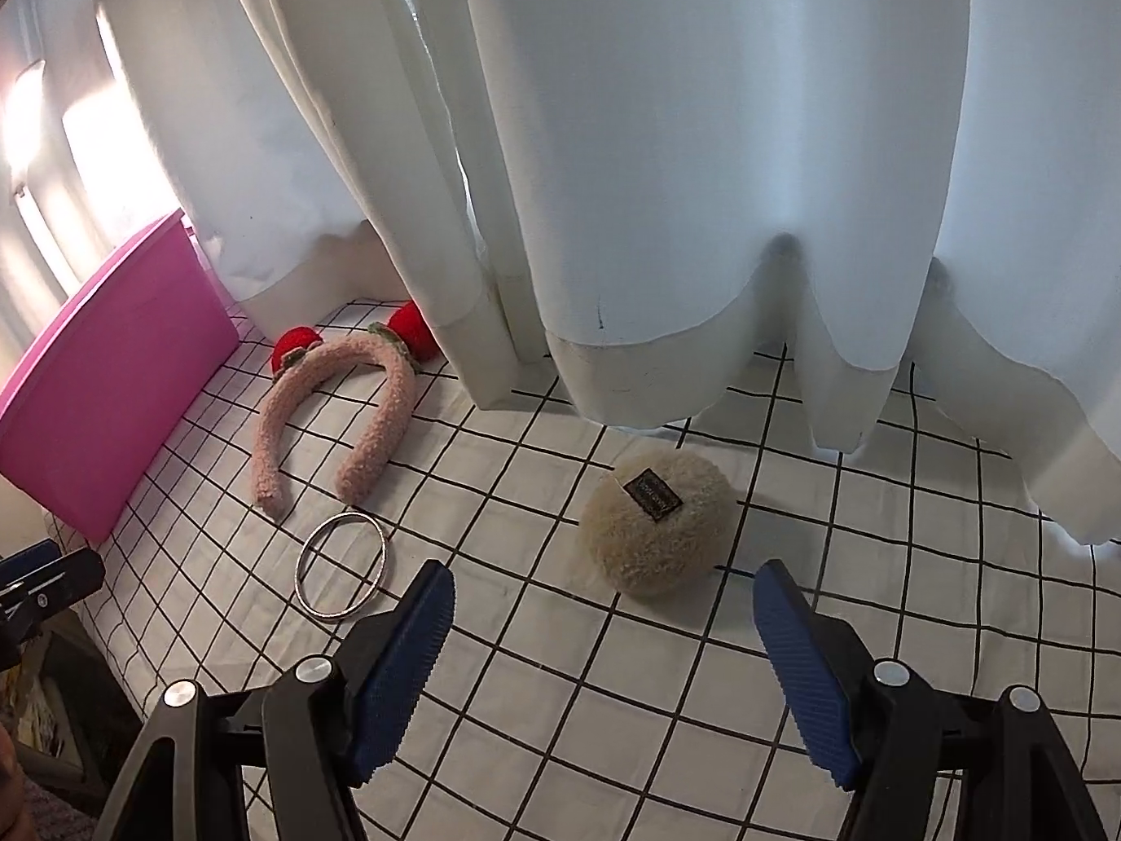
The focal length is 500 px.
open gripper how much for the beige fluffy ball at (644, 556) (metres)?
0.072 m.
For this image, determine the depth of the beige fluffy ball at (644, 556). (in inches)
8.5 in.
